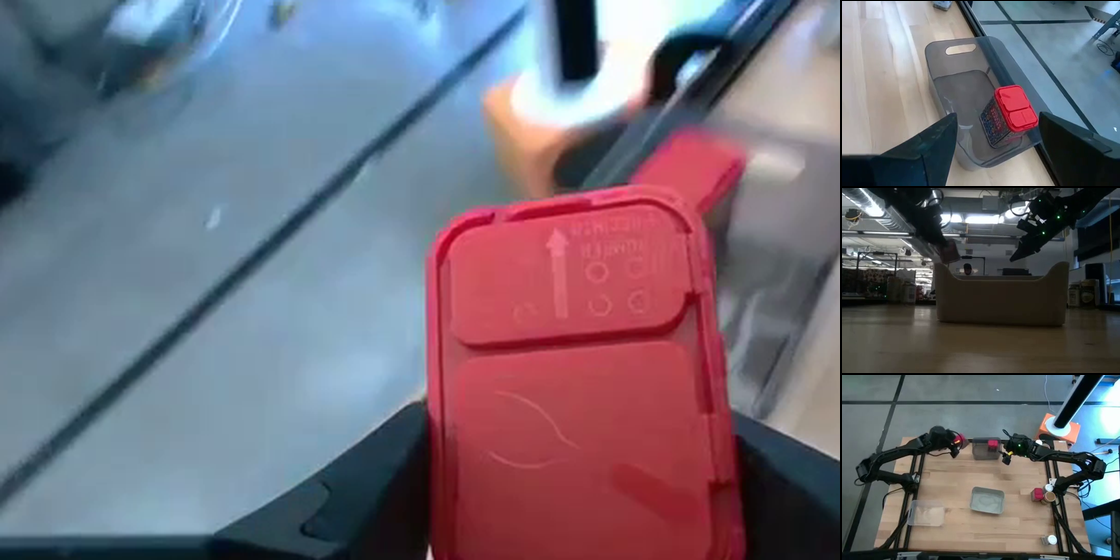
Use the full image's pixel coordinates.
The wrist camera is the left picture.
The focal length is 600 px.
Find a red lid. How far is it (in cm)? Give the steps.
Location: (578, 285)
Edge pixels: (429, 404), (724, 396)
Size in pixels = √((724 - 429)² + (404 - 396)²) = 295 px
Real size ≈ 4.5 cm
Depth = focal length · real size / size in pixels = 600 · 4.5 / 295 = 9.2 cm
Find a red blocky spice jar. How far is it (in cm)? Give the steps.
Location: (578, 407)
Edge pixels: (429, 403), (724, 396)
Size in pixels = √((724 - 429)² + (403 - 396)²) = 295 px
Real size ≈ 4.5 cm
Depth = focal length · real size / size in pixels = 600 · 4.5 / 295 = 9.2 cm
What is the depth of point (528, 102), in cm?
149.4
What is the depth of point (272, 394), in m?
1.448
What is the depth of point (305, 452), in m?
1.339
